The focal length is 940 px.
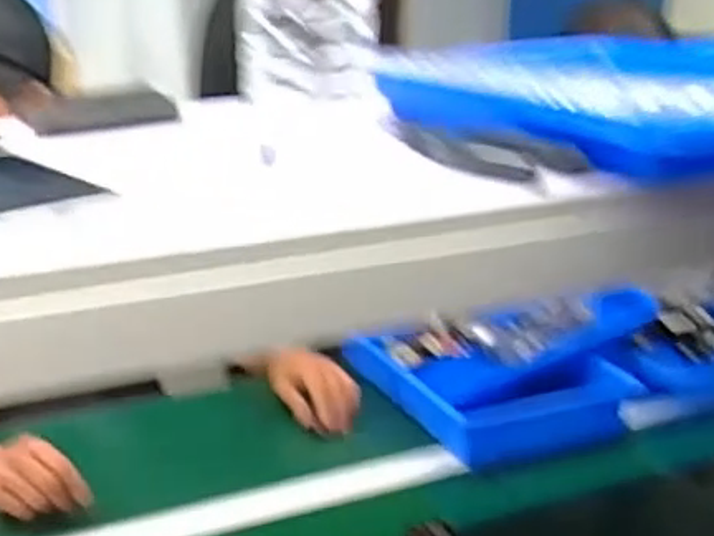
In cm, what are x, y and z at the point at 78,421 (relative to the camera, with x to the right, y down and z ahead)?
(-42.4, 23.3, 138.3)

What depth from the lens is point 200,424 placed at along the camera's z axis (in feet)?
4.546

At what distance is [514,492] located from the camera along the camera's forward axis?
121.1 centimetres

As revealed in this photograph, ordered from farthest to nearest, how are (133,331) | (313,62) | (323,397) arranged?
(133,331) > (323,397) > (313,62)

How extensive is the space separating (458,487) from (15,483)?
58.1cm

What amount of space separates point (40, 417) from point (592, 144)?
1082 millimetres

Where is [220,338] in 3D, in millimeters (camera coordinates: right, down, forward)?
(-203, 106, 1369)

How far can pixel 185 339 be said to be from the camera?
137.2 centimetres

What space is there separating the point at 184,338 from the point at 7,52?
18.40 inches

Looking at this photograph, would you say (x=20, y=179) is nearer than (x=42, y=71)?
Yes

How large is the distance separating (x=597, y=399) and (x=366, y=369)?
280mm

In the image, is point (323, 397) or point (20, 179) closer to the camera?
point (20, 179)

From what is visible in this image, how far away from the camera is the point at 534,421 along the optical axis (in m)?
1.153

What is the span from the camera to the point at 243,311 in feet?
4.481

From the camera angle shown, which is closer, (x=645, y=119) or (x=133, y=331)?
(x=645, y=119)

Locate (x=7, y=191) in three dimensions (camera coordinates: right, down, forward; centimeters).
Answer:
(-18.7, -4.0, 50.0)

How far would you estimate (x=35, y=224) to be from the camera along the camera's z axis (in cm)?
42.0

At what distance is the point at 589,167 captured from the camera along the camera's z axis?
1.719ft

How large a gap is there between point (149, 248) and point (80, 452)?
3.414ft

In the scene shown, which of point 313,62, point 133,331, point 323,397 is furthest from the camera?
point 133,331

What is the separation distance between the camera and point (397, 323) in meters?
1.289

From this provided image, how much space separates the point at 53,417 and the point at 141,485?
167 millimetres

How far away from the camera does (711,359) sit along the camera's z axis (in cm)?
122.5
